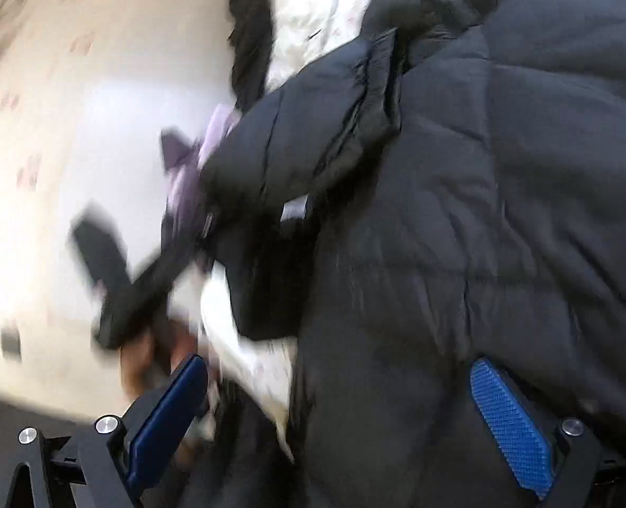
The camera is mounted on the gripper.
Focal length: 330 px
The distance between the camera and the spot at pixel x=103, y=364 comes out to 76.0 centimetres.
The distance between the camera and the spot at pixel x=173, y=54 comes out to 85.4 centimetres.
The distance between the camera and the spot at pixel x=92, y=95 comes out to 76.8 centimetres.
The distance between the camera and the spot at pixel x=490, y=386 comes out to 9.1 centimetres.
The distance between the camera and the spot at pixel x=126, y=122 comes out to 81.6 centimetres.
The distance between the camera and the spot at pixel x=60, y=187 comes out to 73.7 centimetres.
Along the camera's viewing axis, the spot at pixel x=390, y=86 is 15.5 centimetres out.
